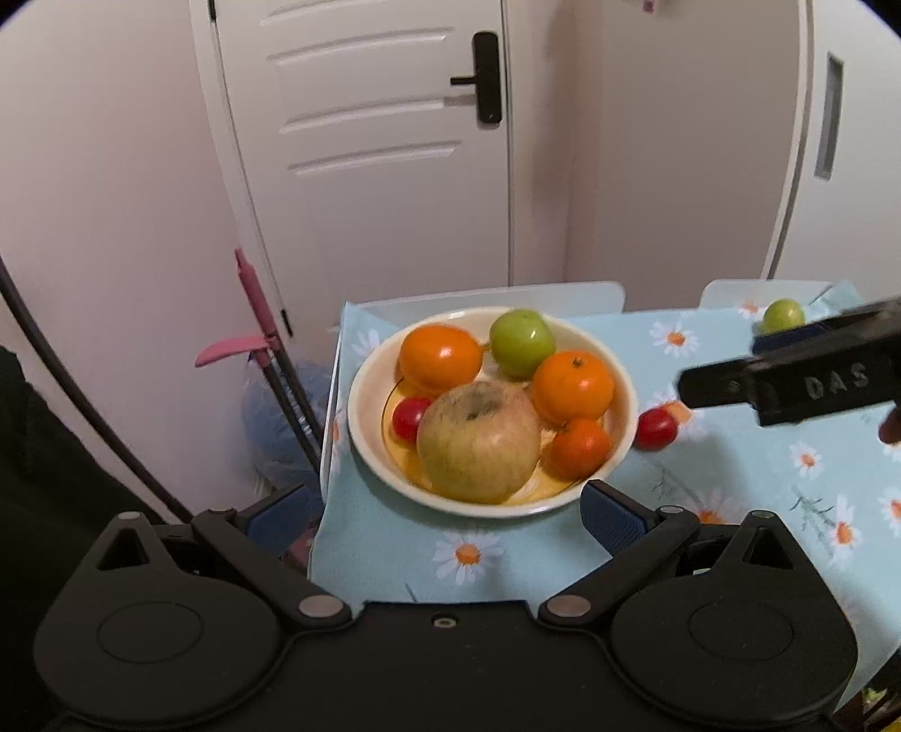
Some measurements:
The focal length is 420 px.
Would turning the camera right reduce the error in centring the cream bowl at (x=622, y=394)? yes
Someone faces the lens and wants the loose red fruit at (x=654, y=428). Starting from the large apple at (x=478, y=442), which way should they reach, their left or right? left
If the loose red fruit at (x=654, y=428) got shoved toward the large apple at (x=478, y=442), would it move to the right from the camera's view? no
